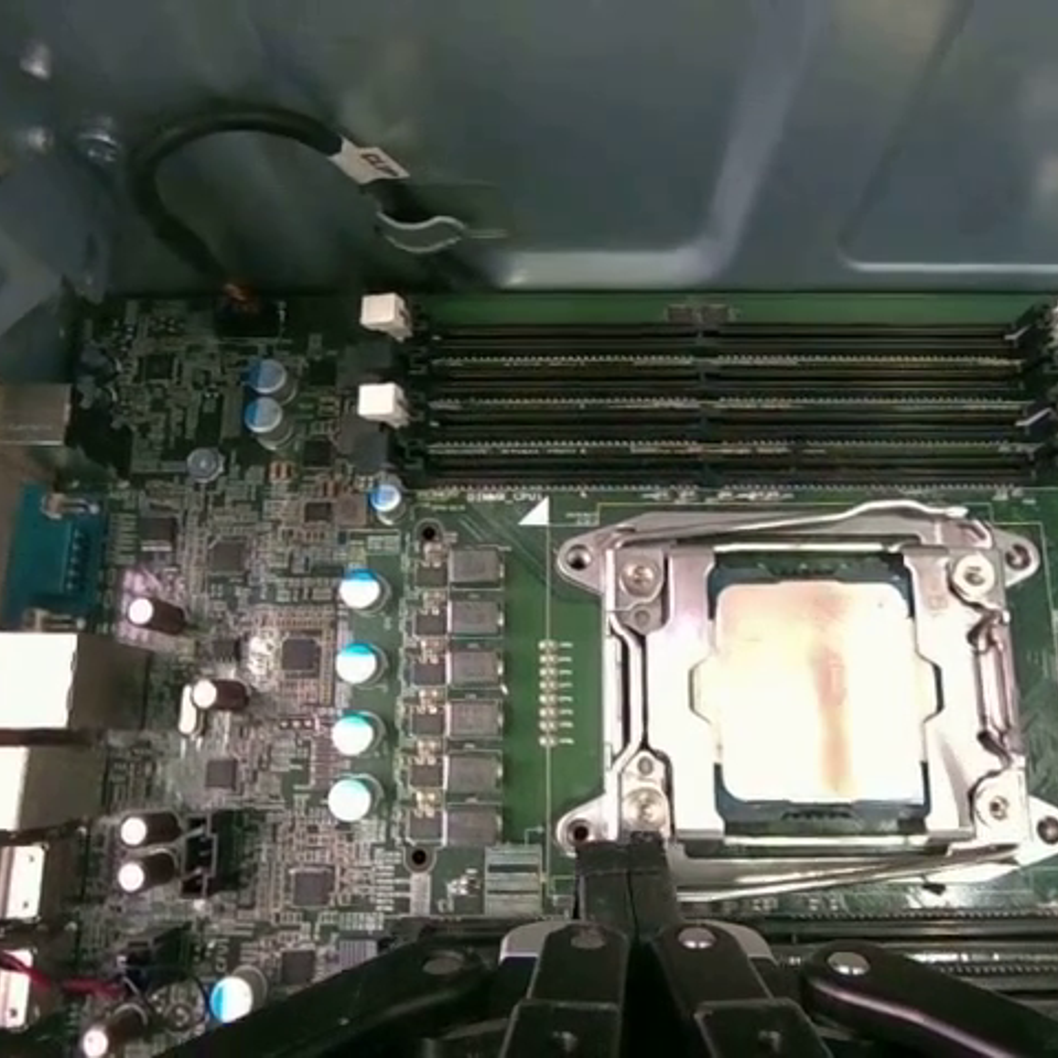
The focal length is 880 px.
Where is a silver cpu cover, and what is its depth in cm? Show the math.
Pixel: (814, 728)
Edge pixels: (605, 709), (1014, 689)
Size in pixels = sqrt((1014 - 605)^2 + (709 - 689)^2) = 409 px
Physical size ≈ 8.3 cm
Depth = focal length * physical size / size in pixels = 880 * 8.3 / 409 = 17.9 cm
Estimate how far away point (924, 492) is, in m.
0.19
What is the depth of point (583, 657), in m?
0.18
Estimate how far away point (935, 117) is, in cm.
14.8
